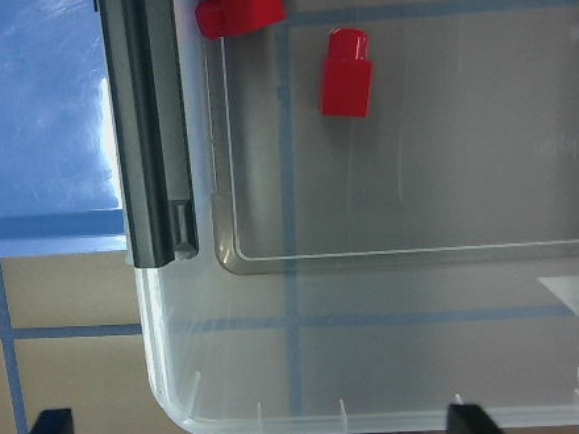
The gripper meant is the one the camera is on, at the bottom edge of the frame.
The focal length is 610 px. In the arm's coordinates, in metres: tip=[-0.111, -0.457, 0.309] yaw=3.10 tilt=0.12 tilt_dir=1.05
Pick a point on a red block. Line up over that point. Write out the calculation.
Red block: at (346, 72)
Going straight down, the gripper lands at: (250, 186)
Gap right in the image ≈ 0.064 m
Gap up in the image ≈ 0.084 m
Image right, in the arm's axes = (cos(yaw), sin(yaw)) = (cos(3.10), sin(3.10)) = (-0.999, 0.042)
Image up, in the arm's axes = (-sin(yaw), cos(yaw)) = (-0.042, -0.999)
Move = gap right · image right + gap up · image up = 0.064 · (-0.999, 0.042) + 0.084 · (-0.042, -0.999) = (-0.067, -0.081) m
New position = tip + move = (-0.111, -0.457) + (-0.067, -0.081) = (-0.178, -0.538) m
Distance to move = √((-0.067)² + (-0.081)²) = 0.105 m
Lined up before the move (within 0.02 m)? 0.105 ≥ 0.02, so no
